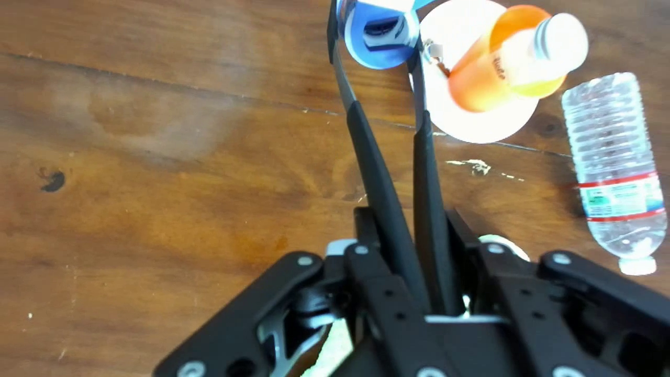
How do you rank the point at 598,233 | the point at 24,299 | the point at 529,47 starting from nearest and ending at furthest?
1. the point at 529,47
2. the point at 24,299
3. the point at 598,233

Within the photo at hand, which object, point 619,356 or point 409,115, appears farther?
point 409,115

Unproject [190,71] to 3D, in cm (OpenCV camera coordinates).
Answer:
(-12.9, -10.4, 33.9)

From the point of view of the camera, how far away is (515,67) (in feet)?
0.947

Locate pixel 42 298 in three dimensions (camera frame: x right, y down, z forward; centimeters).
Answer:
(-23.4, 8.6, 30.5)

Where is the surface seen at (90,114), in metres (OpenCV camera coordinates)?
(-0.205, -0.063, 0.320)

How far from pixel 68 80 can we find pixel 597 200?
1.629 feet

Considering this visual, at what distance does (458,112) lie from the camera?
1.251 ft

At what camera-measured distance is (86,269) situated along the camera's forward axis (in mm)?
313

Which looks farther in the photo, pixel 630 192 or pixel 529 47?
pixel 630 192

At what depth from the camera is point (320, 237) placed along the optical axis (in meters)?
0.352

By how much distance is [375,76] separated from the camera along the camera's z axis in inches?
14.68

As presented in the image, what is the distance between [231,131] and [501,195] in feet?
0.896

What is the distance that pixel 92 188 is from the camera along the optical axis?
0.317 metres

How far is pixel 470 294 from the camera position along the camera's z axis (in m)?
0.133

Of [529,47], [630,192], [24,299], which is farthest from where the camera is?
[630,192]

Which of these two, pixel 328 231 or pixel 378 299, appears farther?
pixel 328 231

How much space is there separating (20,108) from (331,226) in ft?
0.893

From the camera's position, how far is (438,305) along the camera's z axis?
122 mm

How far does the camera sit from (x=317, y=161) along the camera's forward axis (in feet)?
1.170

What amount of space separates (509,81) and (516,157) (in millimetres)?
123

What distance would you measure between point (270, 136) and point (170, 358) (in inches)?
11.07

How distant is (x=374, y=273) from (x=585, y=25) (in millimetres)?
466
